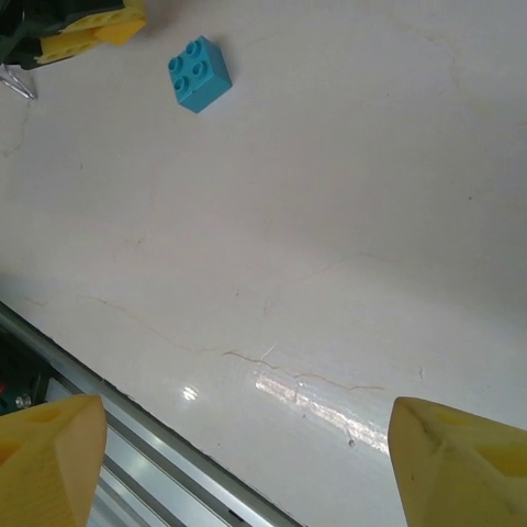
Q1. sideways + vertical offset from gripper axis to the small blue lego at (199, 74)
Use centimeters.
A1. left by 2.9 centimetres / up by 5.8 centimetres

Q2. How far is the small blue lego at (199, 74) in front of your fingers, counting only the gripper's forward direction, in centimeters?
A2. 21.5 centimetres

